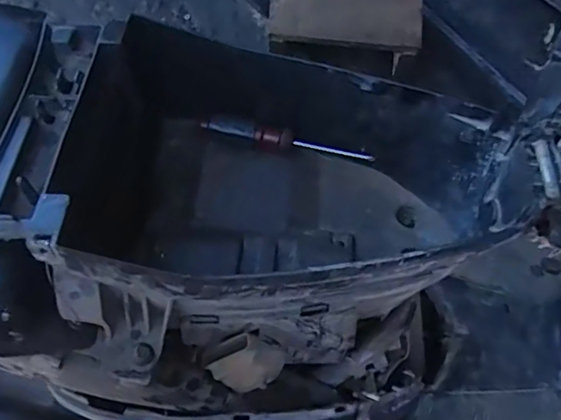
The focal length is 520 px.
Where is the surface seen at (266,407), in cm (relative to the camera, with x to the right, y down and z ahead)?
(-1.3, 18.2, 48.4)

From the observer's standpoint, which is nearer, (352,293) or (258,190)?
(352,293)

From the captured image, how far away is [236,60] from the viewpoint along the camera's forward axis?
0.528 m

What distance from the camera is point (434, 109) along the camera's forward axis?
48.6 centimetres

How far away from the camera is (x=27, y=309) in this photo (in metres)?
0.387

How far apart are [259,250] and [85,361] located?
0.575 feet

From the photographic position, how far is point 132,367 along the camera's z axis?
405 millimetres

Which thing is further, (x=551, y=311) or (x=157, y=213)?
(x=551, y=311)

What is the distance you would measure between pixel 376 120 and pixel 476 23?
79.6 cm

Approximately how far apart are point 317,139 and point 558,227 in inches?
10.08

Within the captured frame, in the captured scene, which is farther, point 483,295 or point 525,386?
point 483,295

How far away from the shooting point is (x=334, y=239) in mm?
533

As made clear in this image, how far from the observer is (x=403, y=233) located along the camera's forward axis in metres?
0.551

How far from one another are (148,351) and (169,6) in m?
1.009

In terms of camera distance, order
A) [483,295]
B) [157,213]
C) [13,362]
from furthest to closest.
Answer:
[483,295]
[157,213]
[13,362]

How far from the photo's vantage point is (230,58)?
0.527 m

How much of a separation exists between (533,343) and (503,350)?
4.9 centimetres

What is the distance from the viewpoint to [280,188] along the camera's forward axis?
0.560 m

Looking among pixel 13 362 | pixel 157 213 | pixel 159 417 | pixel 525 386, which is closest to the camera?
pixel 13 362

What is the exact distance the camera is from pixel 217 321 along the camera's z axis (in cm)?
43.0

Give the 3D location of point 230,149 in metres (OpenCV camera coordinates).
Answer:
(-0.056, -0.067, 0.584)

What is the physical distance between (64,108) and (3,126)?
0.050 meters

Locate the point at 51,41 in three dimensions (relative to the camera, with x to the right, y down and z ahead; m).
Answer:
(-0.199, -0.146, 0.455)
